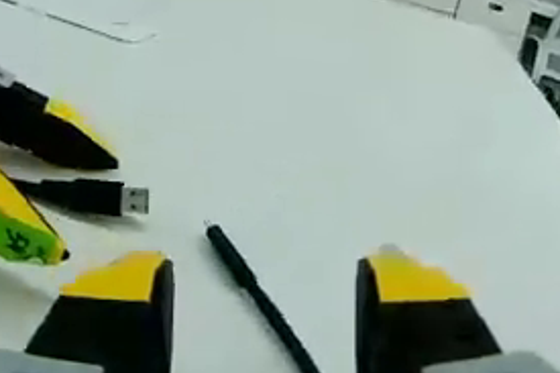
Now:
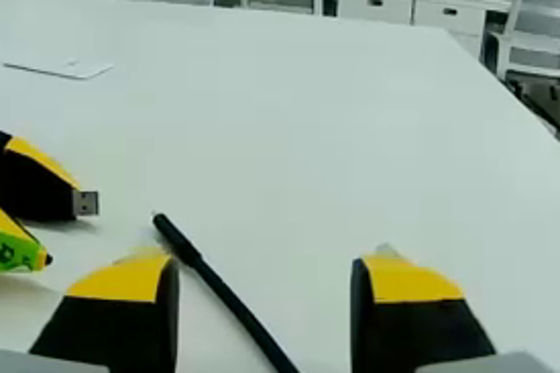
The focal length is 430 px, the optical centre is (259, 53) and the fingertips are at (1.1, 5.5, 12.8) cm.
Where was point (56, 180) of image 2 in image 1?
[95, 148]
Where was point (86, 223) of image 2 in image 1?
[132, 220]
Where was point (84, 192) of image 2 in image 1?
[134, 189]
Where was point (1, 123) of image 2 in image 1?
[37, 85]
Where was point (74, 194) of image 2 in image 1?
[122, 191]
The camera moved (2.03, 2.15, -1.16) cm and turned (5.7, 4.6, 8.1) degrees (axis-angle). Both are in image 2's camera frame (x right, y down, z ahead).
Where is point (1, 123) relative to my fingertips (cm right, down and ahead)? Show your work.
Match in image 1: (37, 85)
Lens distortion: too large to triangulate
Depth by eye ≈ 28.3 cm
Right of the camera ≈ -19.8 cm
Down from the camera ≈ 5.3 cm
From the fingertips = (right, down, depth) − fingertips = (-19.8, 5.3, 28.3) − (1.1, 5.5, 12.8) = (-20.9, -0.2, 15.5) cm
Between the fingers? no
